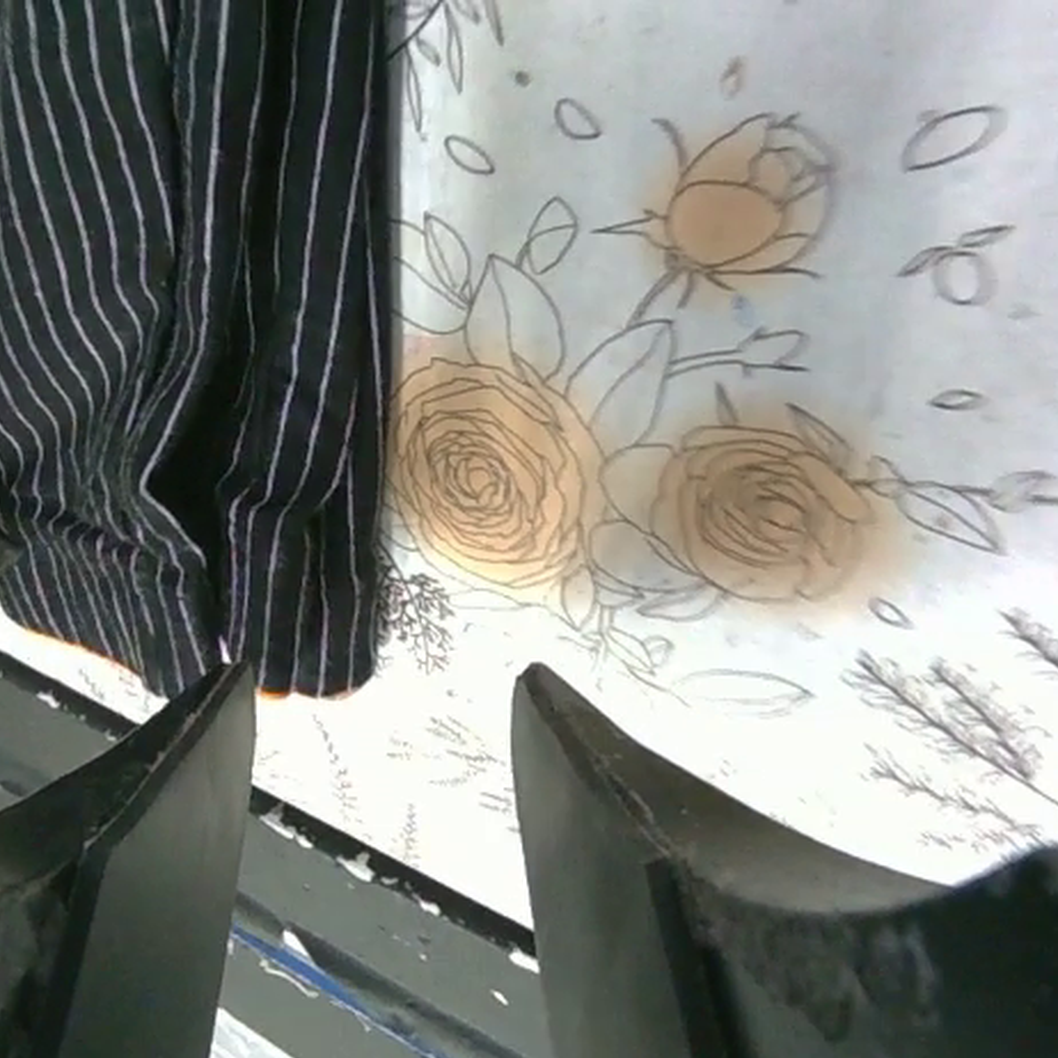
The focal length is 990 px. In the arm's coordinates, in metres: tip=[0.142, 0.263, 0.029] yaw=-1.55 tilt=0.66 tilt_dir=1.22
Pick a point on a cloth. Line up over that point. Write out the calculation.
Cloth: pixel (163, 124)
Spot straight below the gripper: (473, 592)
Gap right in the image: about -0.044 m
Gap up in the image: about 0.071 m
Image right, in the arm's axes = (cos(yaw), sin(yaw)) = (cos(-1.55), sin(-1.55)) = (0.021, -1.000)
Image up, in the arm's axes = (-sin(yaw), cos(yaw)) = (1.000, 0.021)
Move = gap right * image right + gap up * image up = -0.044 * (0.021, -1.000) + 0.071 * (1.000, 0.021) = (0.070, 0.045) m
New position = tip + move = (0.142, 0.263) + (0.070, 0.045) = (0.212, 0.308) m
Length of the move = sqrt(0.070^2 + 0.045^2) = 0.083 m
Lined up to begin with (within 0.02 m)? 0.083 >= 0.02, so no
